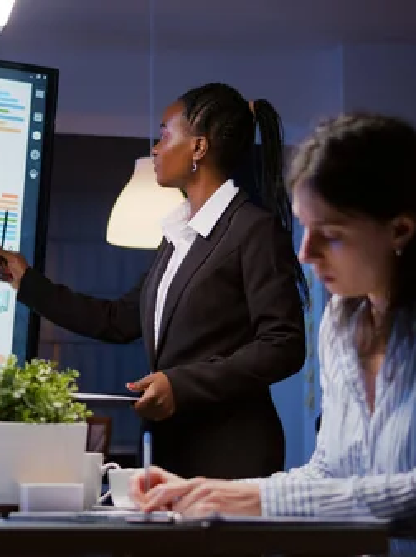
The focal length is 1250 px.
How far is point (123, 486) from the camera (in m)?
1.850
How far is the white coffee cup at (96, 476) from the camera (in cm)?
180.2
